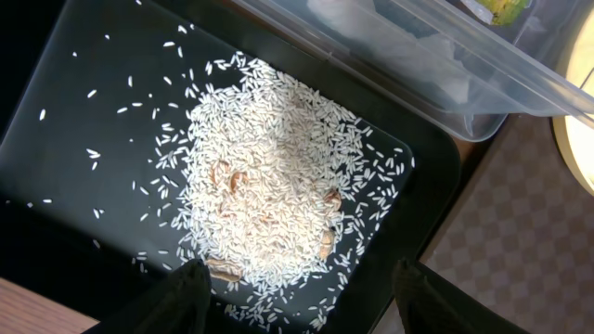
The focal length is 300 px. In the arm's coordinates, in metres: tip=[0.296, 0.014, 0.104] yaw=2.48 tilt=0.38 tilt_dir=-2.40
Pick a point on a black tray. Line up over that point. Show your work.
Black tray: at (46, 143)
Going straight down, the gripper lands at: (287, 204)
Offset right in the picture ≈ -0.157 m
Offset up in the picture ≈ 0.039 m
Picture right, in the arm's axes = (cos(yaw), sin(yaw)) = (cos(2.48), sin(2.48)) = (-0.789, 0.614)
Picture up, in the arm's axes = (-sin(yaw), cos(yaw)) = (-0.614, -0.789)
Move = offset right × picture right + offset up × picture up = -0.157 × (-0.789, 0.614) + 0.039 × (-0.614, -0.789) = (0.100, -0.127) m
New position = tip + move = (0.296, 0.014) + (0.100, -0.127) = (0.396, -0.113) m
Distance to move = √(0.100² + (-0.127)²) = 0.162 m
Lined up before moving (within 0.02 m)? 0.162 ≥ 0.02, so no
